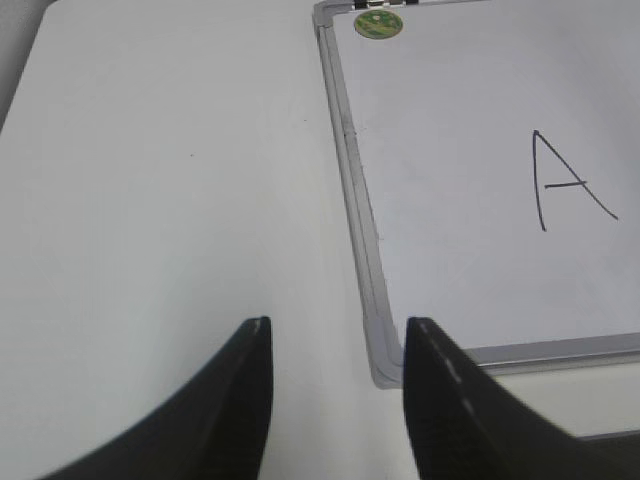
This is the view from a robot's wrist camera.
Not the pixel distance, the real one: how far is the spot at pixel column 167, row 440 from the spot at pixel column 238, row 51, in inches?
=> 21.0 in
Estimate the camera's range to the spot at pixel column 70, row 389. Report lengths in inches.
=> 13.3 in
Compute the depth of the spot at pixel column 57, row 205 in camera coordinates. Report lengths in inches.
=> 16.9 in
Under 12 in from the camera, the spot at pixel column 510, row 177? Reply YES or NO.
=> NO
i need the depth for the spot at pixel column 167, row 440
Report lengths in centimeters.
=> 7.0 cm
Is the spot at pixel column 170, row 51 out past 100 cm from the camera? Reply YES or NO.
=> NO
